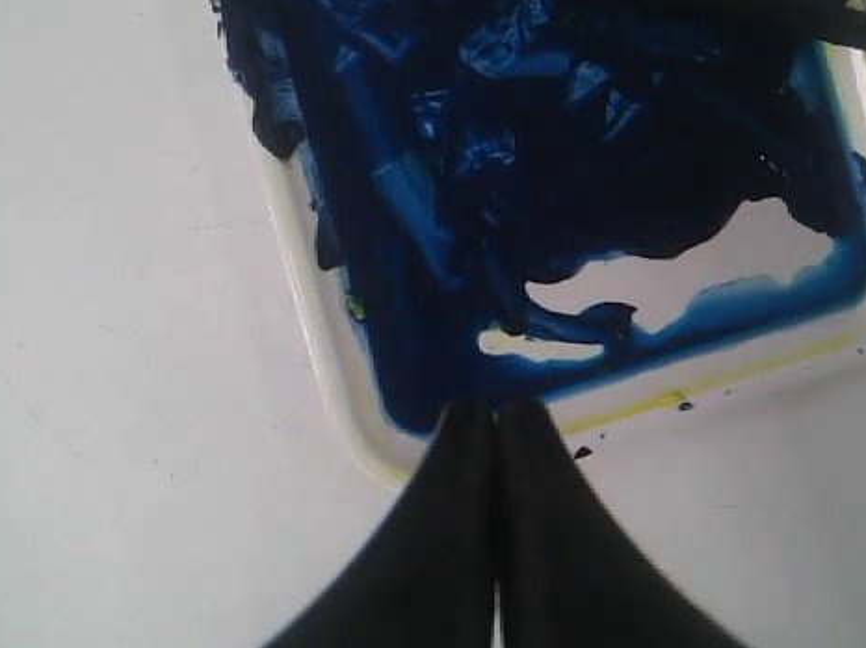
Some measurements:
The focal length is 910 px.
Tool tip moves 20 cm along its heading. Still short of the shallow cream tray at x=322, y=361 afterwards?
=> no
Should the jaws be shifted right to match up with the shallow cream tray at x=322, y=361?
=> no
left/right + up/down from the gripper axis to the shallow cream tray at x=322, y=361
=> left: 4.9 cm and down: 5.9 cm
